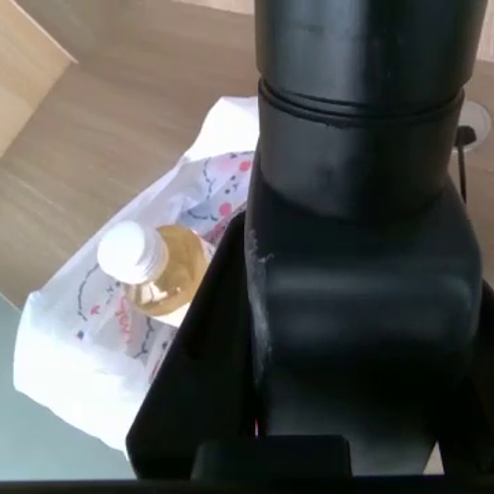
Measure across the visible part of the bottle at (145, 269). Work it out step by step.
Physical size ≈ 6.0 cm
Endpoints: (130, 302), (168, 225)
Apparent size = √((168 − 130)² + (302 − 225)²) = 86 px
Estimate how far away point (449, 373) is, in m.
0.074
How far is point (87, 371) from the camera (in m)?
0.361
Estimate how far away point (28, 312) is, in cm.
38.0
